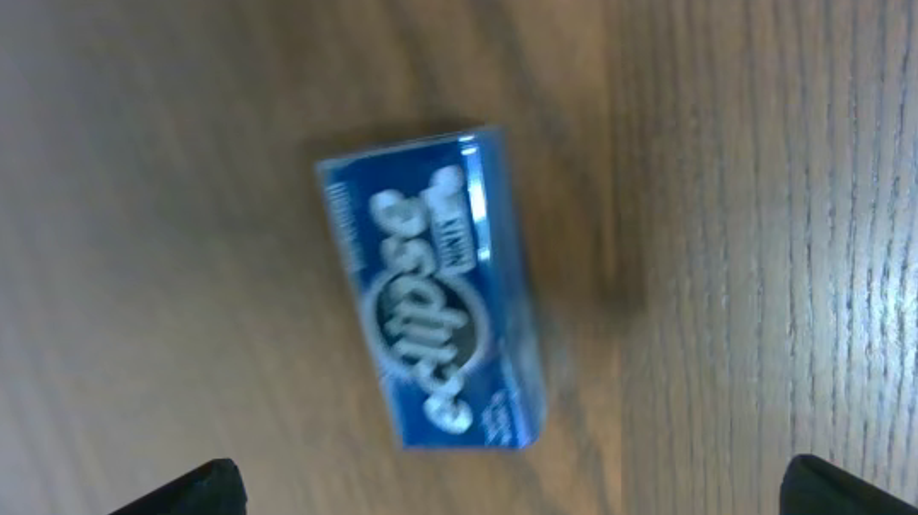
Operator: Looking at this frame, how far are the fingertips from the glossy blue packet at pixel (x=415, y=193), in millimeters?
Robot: Around 65 millimeters
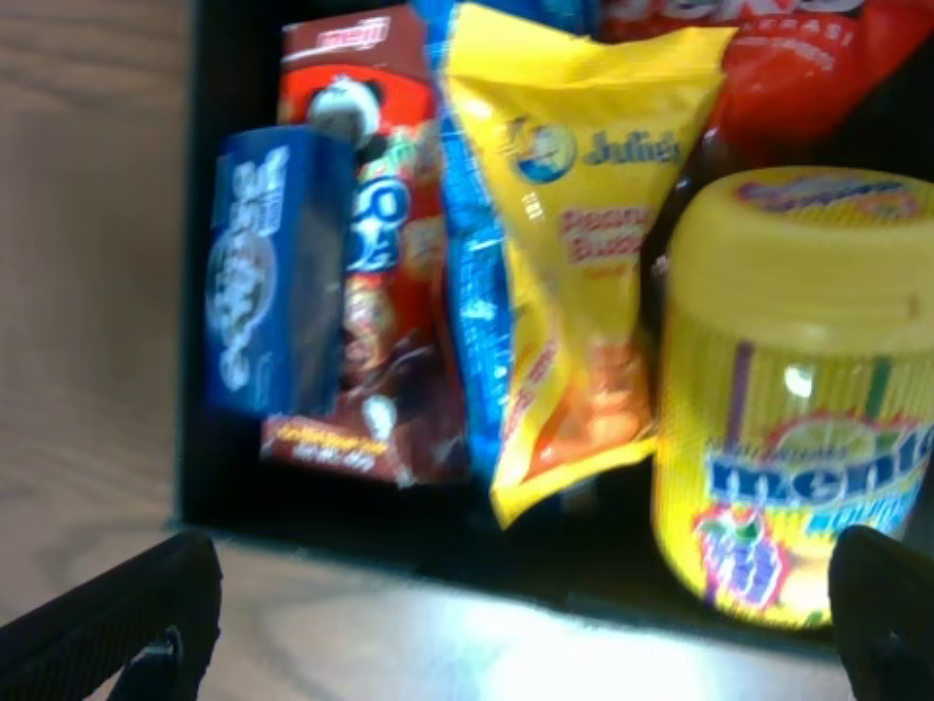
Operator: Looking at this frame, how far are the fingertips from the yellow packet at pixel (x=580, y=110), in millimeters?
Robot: Around 105 millimeters
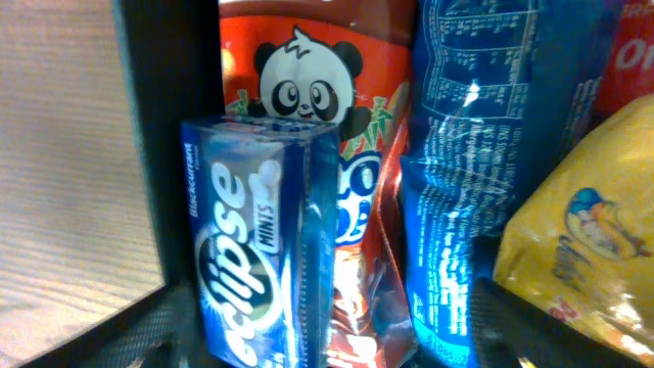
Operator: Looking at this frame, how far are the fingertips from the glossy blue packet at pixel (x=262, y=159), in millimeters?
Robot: Around 50 millimeters
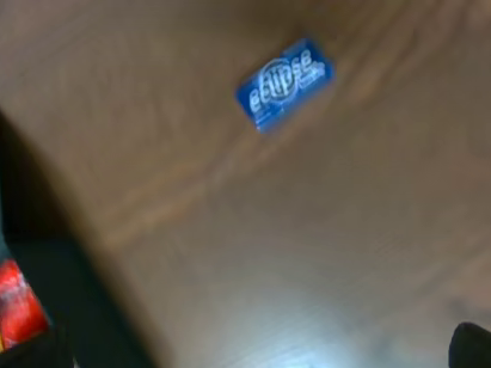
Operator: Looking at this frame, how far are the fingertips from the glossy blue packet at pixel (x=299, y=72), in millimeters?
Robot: Around 263 millimeters
